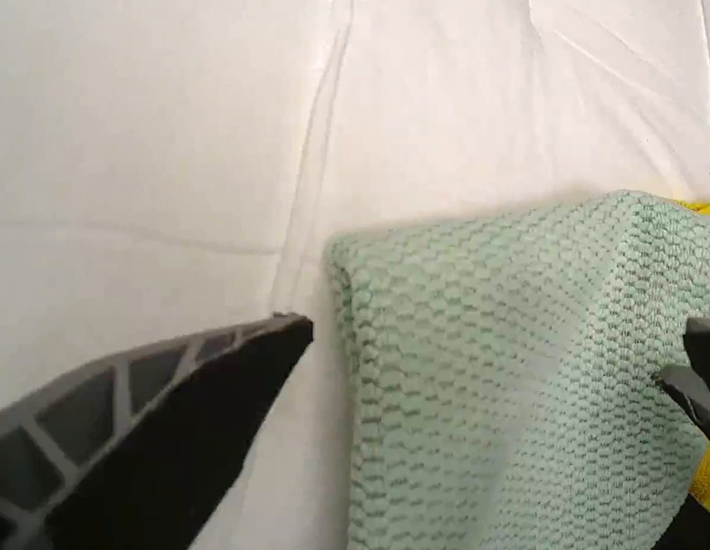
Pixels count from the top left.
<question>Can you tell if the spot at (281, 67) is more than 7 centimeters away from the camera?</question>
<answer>yes</answer>
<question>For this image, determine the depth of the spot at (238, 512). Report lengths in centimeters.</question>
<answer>Depth: 13.2 centimeters.</answer>
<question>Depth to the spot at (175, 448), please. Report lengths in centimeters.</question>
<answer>I'd estimate 8.9 centimeters.</answer>
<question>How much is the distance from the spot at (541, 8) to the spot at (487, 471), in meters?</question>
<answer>Close to 0.186 meters.</answer>
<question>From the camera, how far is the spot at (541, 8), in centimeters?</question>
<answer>That's 22.8 centimeters.</answer>
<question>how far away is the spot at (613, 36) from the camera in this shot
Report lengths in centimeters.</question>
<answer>Somewhere near 25.3 centimeters.</answer>
